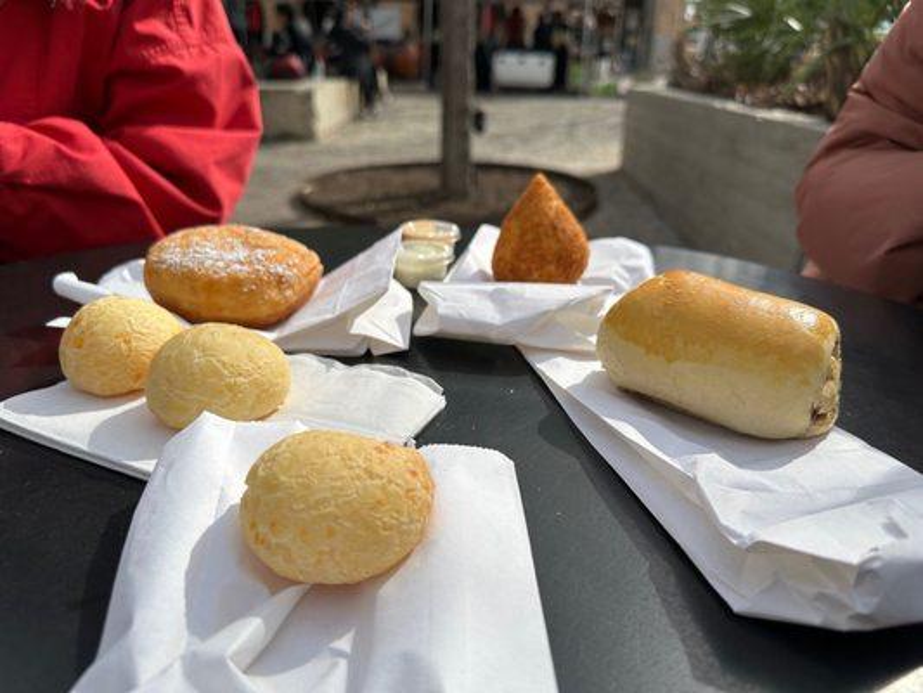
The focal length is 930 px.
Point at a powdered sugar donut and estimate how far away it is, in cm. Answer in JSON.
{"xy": [231, 274], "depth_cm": 50.6}
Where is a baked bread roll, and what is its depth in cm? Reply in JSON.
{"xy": [726, 354], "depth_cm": 41.7}
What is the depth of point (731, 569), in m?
0.354
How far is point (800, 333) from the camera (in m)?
0.412
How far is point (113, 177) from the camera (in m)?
0.631
